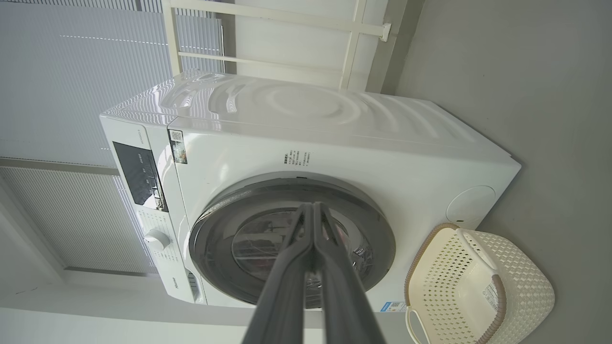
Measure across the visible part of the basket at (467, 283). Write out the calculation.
Real span ≈ 28.3 cm
Opposite edges: (405, 283), (550, 283)
Span in pixels = 550 − 405 = 145 px
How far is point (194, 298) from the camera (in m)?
0.674
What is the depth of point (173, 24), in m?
0.861
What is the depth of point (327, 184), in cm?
40.6
